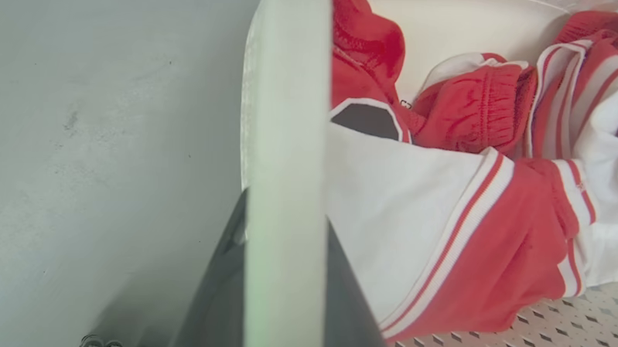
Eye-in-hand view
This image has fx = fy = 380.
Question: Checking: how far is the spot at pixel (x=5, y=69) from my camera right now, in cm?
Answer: The camera is 19.8 cm from the spot at pixel (x=5, y=69).

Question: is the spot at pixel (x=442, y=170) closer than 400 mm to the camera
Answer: yep

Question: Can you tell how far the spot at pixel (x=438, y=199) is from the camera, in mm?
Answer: The camera is 200 mm from the spot at pixel (x=438, y=199).

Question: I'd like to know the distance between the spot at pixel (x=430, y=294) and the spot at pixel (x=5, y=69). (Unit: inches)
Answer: Approximately 10.4 in.

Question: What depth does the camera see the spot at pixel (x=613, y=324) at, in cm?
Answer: 25.2 cm or so.

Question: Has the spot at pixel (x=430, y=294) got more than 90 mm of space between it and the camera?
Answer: yep

